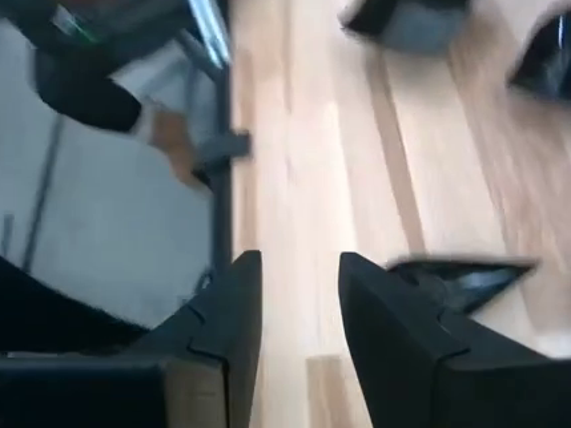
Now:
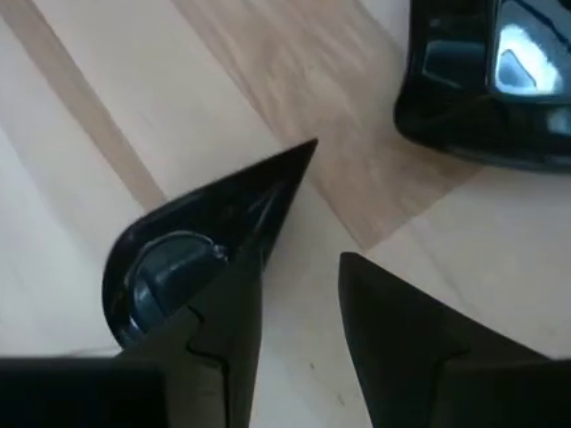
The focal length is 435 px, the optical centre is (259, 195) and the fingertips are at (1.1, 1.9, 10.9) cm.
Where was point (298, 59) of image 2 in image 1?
[540, 223]
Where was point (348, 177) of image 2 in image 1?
[542, 295]
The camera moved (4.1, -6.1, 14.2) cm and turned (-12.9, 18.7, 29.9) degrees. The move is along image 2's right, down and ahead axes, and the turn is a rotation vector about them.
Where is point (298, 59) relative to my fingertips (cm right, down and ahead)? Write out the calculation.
Match in image 1: (540, 223)
Lens distortion: small, but the parallax is too slight for a reliable depth
Estimated depth ≈ 14.1 cm
Right of the camera = (x - centre x) × depth / focal length = (298 - 259) × 14.1 / 435 = 1.3 cm
Down from the camera = (y - centre y) × depth / focal length = (59 - 195) × 14.1 / 435 = -4.4 cm
From the fingertips = (right, down, depth) - fingertips = (1.3, -4.4, 14.1) - (1.1, 1.9, 10.9) = (0.2, -6.3, 3.2) cm
Would closing now pinch that exact spot? no
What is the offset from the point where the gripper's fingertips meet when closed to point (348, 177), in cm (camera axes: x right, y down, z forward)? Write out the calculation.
Match in image 1: (542, 295)
Lens distortion: small
With the camera's turn undone = (542, 295) rotated by (12.9, -18.7, -29.9) degrees = (363, 92)
Parallax in y = 92 - 177 = -85 px
Pixels from centre = 92 - 195 = -103 px
Depth = (focal length × move down - pixels from centre × move ahead) / parallax = (435 × (-6.1) - (-103) × 14.2) / (-85) = (-2653.5 - (-1462.6)) / (-85) = -1190.9 / (-85) = 14.0 cm
Right of the camera = (x - centre x) × depth / focal length = (348 - 259) × 14.0 / 435 = 2.9 cm
Down from the camera = (y - centre y) × depth / focal length = (177 - 195) × 14.0 / 435 = -0.6 cm
From the fingertips = (right, down, depth) - fingertips = (2.9, -0.6, 14.0) - (1.1, 1.9, 10.9) = (1.8, -2.5, 3.1) cm
Would closing now pinch that exact spot? no
